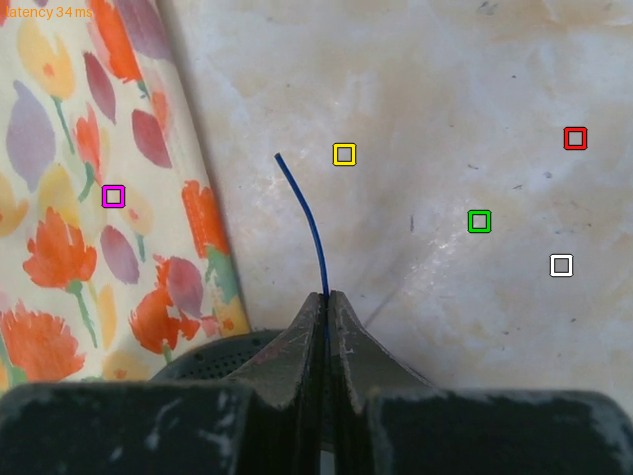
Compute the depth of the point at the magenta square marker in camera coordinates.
~183 millimetres
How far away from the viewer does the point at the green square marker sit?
~173 millimetres
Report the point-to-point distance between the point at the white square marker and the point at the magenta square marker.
~190 millimetres
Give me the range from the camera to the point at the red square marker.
~157 millimetres
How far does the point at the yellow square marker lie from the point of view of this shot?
~173 millimetres
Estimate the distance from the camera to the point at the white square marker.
~173 millimetres
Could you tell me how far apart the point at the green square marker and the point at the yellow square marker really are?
~62 millimetres
